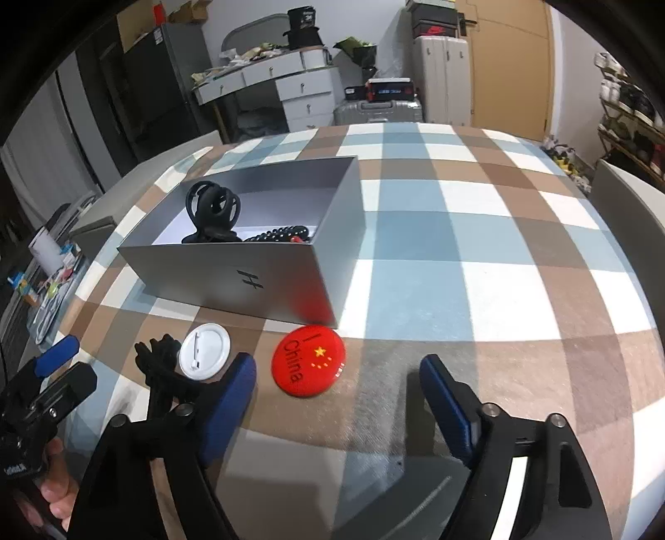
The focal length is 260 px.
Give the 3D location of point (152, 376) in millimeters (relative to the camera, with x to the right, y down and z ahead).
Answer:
(-118, 56, 123)

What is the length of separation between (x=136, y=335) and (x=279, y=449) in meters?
0.165

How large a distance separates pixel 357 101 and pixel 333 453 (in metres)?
1.489

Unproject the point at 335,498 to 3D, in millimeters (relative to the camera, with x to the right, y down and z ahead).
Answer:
(-2, 96, 88)

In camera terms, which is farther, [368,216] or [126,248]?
[368,216]

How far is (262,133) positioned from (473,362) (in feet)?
6.527

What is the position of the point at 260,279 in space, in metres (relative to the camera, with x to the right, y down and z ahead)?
(-0.040, -0.005, 0.127)

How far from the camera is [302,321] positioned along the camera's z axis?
15.1 cm

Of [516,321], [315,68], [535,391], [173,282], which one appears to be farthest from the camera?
[315,68]

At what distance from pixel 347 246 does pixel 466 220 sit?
0.382ft

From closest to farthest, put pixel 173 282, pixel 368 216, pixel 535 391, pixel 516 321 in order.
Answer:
pixel 535 391 → pixel 516 321 → pixel 173 282 → pixel 368 216

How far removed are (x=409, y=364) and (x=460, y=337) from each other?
0.034 meters

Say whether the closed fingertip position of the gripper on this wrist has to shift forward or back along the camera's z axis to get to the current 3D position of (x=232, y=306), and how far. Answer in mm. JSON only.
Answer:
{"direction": "forward", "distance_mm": 33}

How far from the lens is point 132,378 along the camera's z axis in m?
0.143

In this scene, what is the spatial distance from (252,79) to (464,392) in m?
1.801

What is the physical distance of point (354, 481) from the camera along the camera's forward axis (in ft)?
0.304

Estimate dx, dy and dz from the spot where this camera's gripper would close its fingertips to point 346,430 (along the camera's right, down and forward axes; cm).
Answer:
(0.2, 3.2, -1.9)

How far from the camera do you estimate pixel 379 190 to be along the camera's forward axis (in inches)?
9.58

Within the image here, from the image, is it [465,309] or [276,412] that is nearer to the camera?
[276,412]

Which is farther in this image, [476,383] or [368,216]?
[368,216]

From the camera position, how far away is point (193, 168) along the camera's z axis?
1.381ft

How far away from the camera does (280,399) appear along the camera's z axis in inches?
4.93

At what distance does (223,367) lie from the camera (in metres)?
0.142

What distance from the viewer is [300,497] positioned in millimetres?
90

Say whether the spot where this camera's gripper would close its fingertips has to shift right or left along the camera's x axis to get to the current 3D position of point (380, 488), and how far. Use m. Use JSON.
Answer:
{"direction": "right", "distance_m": 0.018}

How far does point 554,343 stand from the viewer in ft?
0.370

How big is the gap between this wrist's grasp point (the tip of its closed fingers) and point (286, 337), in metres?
0.036
